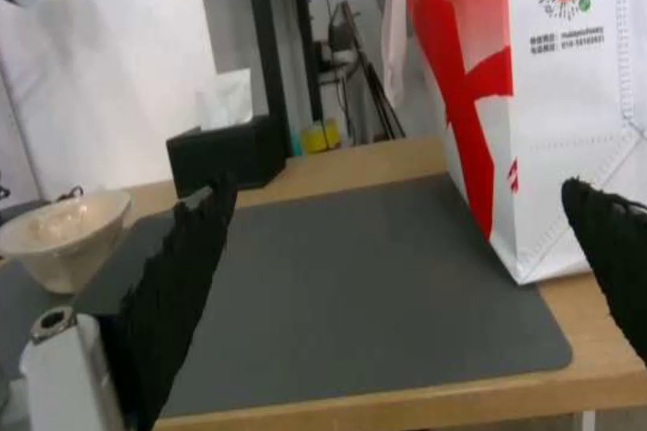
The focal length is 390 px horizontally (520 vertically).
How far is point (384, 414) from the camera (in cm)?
29.6
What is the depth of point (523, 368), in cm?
29.5
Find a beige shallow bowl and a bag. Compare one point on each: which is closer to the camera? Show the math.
Beige shallow bowl: at (45, 232), depth ≈ 55.7 cm
Bag: at (581, 25), depth ≈ 31.5 cm
Depths: 31.5 < 55.7
Closer to the camera: bag
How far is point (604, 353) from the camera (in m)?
0.295
